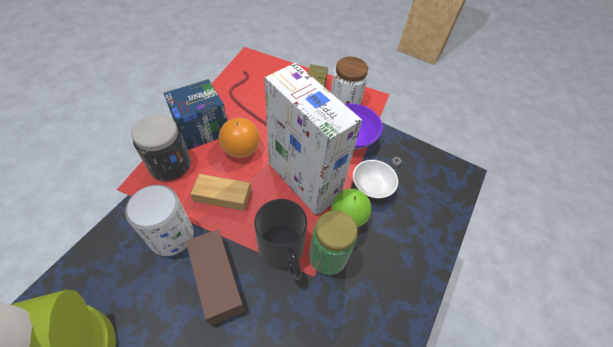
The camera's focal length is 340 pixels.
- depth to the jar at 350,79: 28 inches
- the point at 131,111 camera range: 61 inches
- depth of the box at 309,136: 19 inches
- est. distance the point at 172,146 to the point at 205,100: 5 inches
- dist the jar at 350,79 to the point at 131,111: 49 inches
